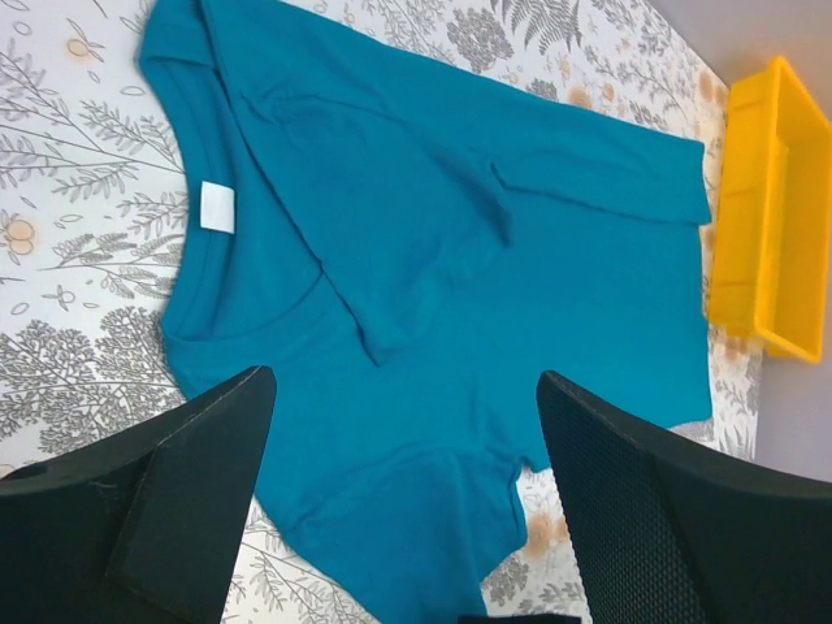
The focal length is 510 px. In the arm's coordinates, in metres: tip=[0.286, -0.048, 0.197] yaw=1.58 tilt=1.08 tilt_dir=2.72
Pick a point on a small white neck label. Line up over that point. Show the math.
Small white neck label: at (215, 195)
Going straight down, the gripper lands at: (214, 359)
Error right in the picture ≈ -0.003 m
Error up in the picture ≈ 0.093 m
Picture right, in the arm's axes = (cos(yaw), sin(yaw)) = (cos(1.58), sin(1.58)) = (-0.009, 1.000)
Picture up, in the arm's axes = (-sin(yaw), cos(yaw)) = (-1.000, -0.009)
Move = error right × picture right + error up × picture up = -0.003 × (-0.009, 1.000) + 0.093 × (-1.000, -0.009) = (-0.093, -0.004) m
New position = tip + move = (0.286, -0.048) + (-0.093, -0.004) = (0.193, -0.052) m
Length of the move = √((-0.093)² + (-0.004)²) = 0.093 m
Lined up to begin with (within 0.02 m)? 0.093 ≥ 0.02, so no
